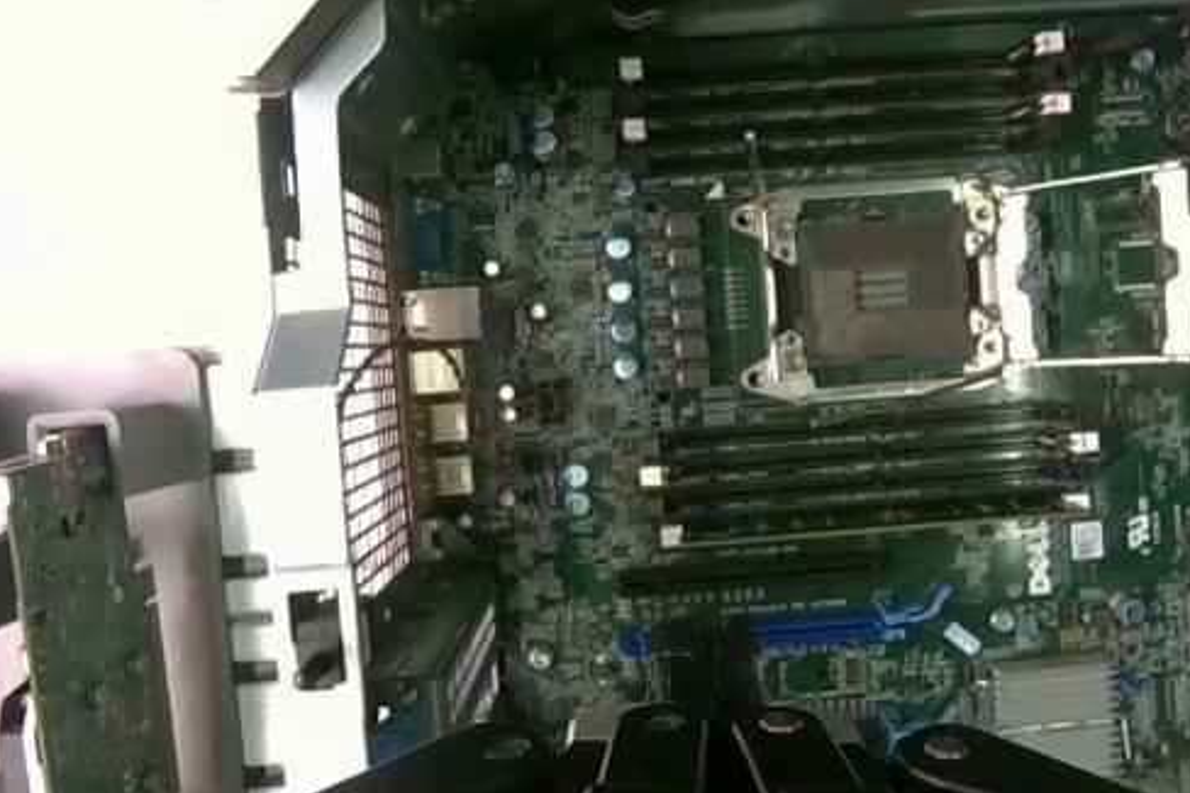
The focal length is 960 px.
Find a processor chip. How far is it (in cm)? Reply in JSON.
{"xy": [886, 286], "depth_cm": 33.8}
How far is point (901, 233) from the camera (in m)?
0.337
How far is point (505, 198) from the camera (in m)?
0.336
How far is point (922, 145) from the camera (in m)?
0.338
